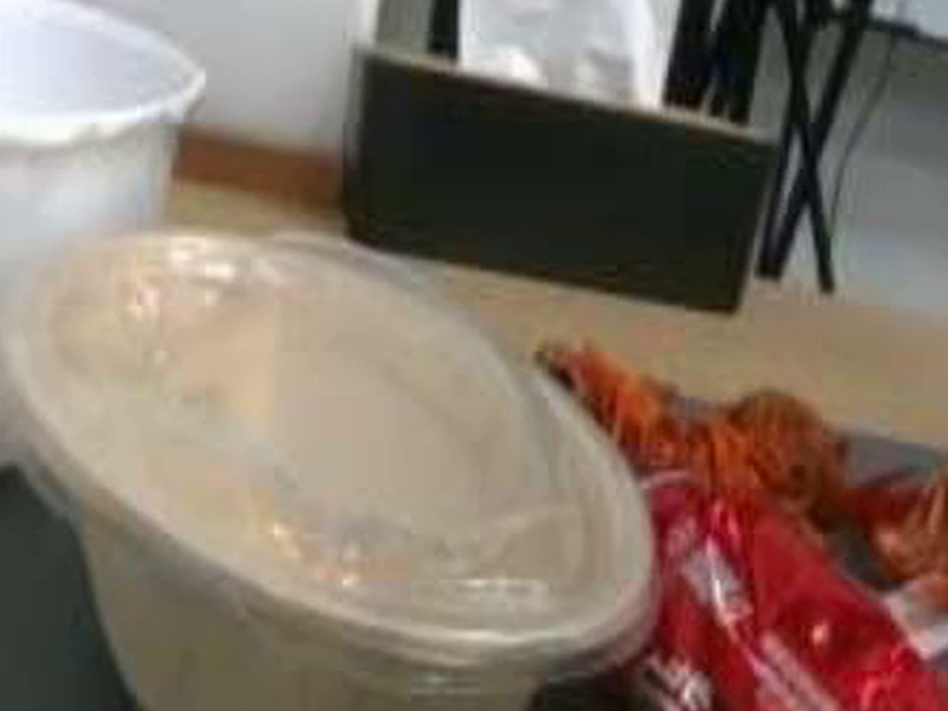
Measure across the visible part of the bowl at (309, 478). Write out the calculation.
Actual size ≈ 12.8 cm
Opposite edges: (116, 663), (472, 324)
Size in pixels = √((472 − 116)² + (663 − 324)²) = 492 px
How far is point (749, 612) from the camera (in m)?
0.34
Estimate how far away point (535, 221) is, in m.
0.76
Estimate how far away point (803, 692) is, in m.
0.33
